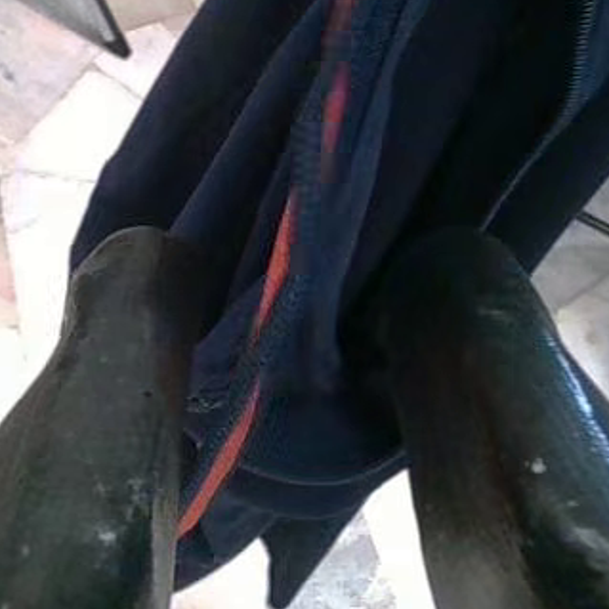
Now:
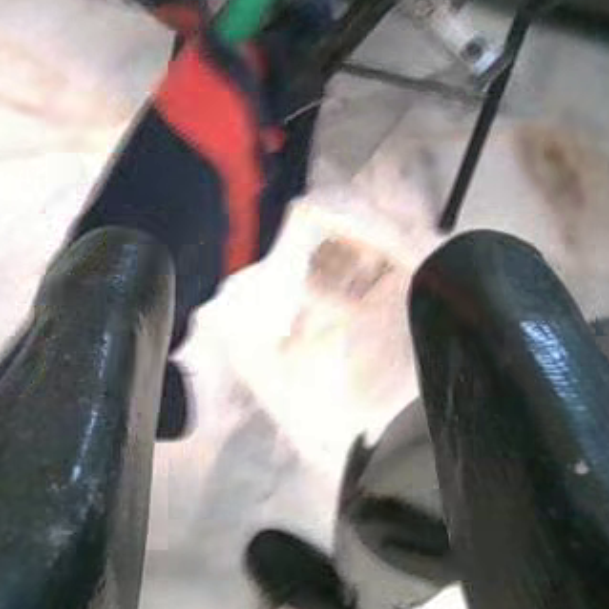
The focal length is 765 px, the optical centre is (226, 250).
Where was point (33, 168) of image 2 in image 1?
hidden
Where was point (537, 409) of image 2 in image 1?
on the gripper
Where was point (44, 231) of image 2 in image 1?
hidden
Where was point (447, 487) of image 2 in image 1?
on the gripper
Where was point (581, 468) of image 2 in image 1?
on the gripper
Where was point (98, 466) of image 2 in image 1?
on the gripper
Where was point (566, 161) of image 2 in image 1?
out of view
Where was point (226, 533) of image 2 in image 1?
out of view
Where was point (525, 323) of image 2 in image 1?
on the gripper
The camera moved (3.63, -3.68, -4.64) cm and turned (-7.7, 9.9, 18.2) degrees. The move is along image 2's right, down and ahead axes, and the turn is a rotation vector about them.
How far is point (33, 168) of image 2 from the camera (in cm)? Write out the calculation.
In image 1: hidden, so can't triangulate
Estimated depth: about 102.5 cm
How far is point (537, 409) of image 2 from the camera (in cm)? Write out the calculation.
In image 1: it moves with the camera, so can't triangulate
Estimated depth: about 6.9 cm
